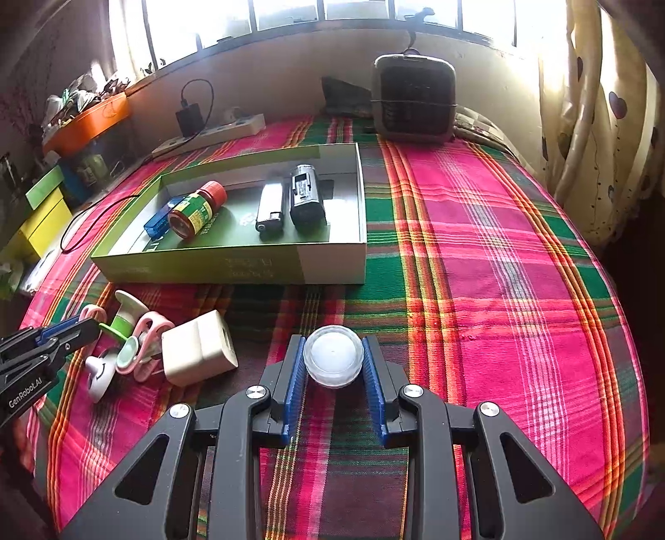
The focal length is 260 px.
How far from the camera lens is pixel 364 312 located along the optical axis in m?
0.148

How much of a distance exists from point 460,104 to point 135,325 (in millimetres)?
626

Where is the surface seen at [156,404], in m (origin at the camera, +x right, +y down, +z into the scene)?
(-0.106, 0.077, 0.115)

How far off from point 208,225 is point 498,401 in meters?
0.262

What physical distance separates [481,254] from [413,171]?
0.446 ft

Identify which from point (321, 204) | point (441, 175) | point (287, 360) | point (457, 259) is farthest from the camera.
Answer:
point (441, 175)

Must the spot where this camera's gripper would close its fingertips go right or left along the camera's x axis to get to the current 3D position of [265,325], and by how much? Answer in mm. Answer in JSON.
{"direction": "left", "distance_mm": 40}

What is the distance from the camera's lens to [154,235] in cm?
21.5

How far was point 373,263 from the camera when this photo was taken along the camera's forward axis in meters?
0.172

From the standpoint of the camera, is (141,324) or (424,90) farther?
(424,90)

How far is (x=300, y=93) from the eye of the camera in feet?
1.412

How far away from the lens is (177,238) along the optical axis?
0.212m

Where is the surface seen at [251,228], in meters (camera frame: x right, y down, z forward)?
(-0.068, -0.043, 0.207)

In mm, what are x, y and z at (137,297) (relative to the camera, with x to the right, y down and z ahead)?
(-165, 16, 172)

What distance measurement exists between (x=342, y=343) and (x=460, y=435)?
66mm

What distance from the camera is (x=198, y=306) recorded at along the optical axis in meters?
0.161

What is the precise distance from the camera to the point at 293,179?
21.0 centimetres

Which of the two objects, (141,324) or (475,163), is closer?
(141,324)

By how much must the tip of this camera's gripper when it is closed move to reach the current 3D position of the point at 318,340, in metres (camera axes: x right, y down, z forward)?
(-0.007, -0.008, -0.014)

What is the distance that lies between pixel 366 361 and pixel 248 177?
236 mm

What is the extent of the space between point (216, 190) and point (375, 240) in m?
0.153

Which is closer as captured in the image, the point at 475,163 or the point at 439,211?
the point at 439,211

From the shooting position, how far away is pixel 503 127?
1.321ft

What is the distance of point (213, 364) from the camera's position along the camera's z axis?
11.8 cm

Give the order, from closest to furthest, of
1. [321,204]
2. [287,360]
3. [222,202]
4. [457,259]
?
[287,360]
[457,259]
[321,204]
[222,202]

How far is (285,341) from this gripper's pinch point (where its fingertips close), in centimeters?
2.9

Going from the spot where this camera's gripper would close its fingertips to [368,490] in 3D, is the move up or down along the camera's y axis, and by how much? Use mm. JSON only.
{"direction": "down", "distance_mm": 59}
